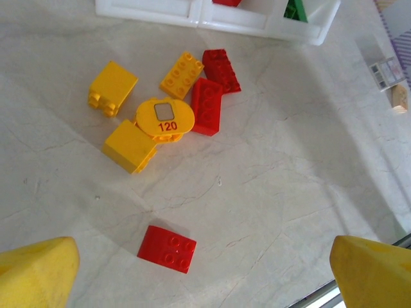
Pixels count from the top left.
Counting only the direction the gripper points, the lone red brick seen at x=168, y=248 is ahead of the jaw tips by 11 centimeters.
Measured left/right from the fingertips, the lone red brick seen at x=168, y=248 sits 3 centimeters to the left.
